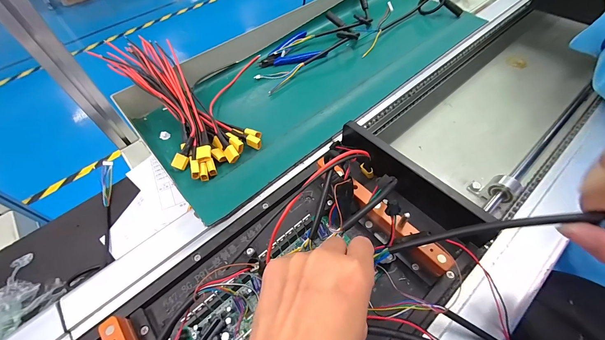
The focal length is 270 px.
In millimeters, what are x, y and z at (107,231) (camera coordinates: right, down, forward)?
(-301, 95, 417)

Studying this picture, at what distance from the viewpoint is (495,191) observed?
0.392 metres

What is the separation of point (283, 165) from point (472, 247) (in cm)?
22.1

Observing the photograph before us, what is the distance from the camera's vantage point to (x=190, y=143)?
13.28 inches

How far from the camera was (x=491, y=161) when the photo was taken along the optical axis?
1.447ft

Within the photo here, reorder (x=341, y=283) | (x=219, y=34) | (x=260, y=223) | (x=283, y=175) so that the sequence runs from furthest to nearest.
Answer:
(x=219, y=34)
(x=283, y=175)
(x=260, y=223)
(x=341, y=283)

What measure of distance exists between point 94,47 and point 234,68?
217.8 centimetres

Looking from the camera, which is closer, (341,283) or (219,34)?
(341,283)

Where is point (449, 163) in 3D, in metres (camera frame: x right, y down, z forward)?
(0.251, -0.011, 0.462)

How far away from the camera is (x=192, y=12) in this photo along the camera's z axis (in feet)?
7.171

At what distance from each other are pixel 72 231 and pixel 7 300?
10.5 centimetres

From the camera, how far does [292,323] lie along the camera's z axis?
14.4 centimetres

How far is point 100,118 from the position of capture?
1.544 ft

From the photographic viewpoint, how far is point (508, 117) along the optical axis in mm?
481

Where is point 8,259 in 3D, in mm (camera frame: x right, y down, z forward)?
(-433, 132, 397)

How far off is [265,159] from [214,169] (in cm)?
6.3

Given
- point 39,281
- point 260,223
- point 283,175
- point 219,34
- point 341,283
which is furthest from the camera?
point 219,34

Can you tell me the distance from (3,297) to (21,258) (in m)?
0.067

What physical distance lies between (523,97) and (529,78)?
3.21 inches

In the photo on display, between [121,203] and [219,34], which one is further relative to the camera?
[219,34]

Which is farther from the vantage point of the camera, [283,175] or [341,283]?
[283,175]

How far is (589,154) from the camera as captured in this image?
33.5cm

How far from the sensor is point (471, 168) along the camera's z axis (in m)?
0.446
